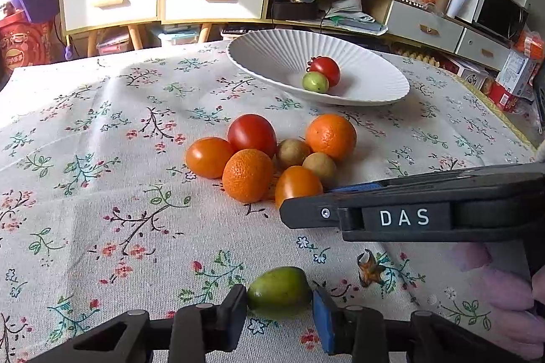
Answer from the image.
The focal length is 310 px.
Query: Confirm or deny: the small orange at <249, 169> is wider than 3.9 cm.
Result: no
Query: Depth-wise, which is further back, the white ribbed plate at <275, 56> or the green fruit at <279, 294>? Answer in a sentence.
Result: Of the white ribbed plate at <275, 56> and the green fruit at <279, 294>, the camera is farther from the white ribbed plate.
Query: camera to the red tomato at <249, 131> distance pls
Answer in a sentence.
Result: Seen from the camera, the red tomato at <249, 131> lies at a depth of 20.7 cm.
